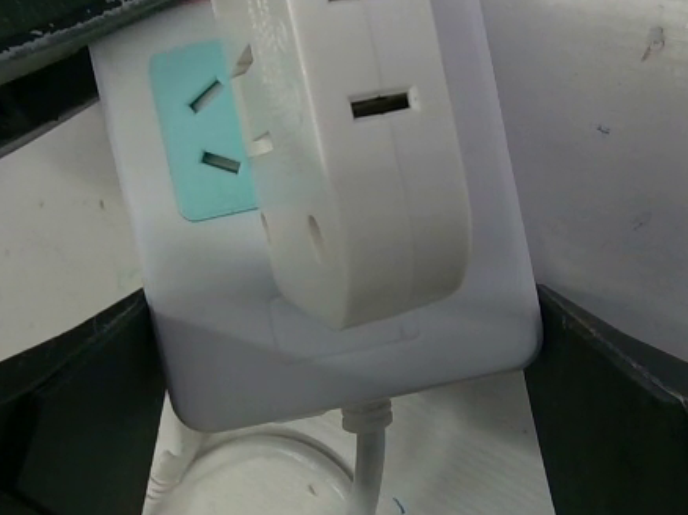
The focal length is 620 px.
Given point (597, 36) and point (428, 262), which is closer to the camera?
point (428, 262)

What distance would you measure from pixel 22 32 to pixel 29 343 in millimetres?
202

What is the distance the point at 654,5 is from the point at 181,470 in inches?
8.39

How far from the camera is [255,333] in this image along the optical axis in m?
0.124

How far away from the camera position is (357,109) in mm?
80

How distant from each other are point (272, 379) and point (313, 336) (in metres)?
0.012

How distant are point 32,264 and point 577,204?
21.8 cm

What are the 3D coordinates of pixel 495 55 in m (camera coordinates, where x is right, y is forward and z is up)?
(0.036, 0.142, 0.048)

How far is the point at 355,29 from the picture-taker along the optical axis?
7.8 cm

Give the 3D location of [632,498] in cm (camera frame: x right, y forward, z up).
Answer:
(4.2, 9.0, -3.5)

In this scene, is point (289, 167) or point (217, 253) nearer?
point (289, 167)

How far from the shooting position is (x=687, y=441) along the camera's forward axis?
0.245ft

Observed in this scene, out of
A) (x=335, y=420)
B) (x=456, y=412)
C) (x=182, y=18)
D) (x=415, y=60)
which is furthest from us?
(x=335, y=420)

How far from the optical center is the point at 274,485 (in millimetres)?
211

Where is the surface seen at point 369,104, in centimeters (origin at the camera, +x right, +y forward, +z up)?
(0.3, 8.0, 2.0)

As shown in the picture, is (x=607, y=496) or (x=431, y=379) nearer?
(x=607, y=496)

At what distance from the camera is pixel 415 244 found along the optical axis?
0.083 meters

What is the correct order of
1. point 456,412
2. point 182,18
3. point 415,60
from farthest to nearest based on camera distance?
point 456,412
point 182,18
point 415,60

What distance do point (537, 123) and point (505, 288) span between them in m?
0.043

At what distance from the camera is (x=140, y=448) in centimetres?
12.5

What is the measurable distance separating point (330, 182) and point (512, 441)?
0.363 ft

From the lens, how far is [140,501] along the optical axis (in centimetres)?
12.5

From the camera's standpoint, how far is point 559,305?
0.126 metres
